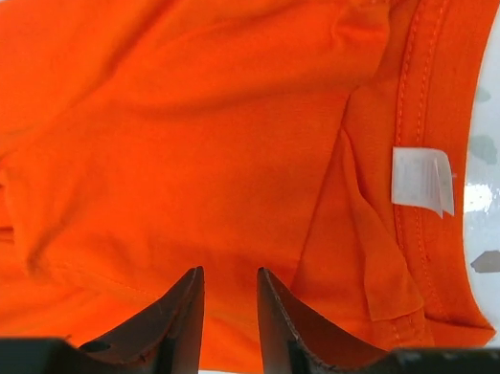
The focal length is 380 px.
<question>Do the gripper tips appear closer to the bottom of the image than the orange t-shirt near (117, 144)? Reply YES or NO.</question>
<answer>YES.</answer>
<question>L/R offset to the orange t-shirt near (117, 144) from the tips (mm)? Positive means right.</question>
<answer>-59</answer>
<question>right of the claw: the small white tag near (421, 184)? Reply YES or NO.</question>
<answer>YES.</answer>
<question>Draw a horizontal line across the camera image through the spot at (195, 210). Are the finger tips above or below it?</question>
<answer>Below.</answer>
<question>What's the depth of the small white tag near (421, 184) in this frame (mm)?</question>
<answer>170</answer>
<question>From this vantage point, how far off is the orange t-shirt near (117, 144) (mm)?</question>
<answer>196</answer>
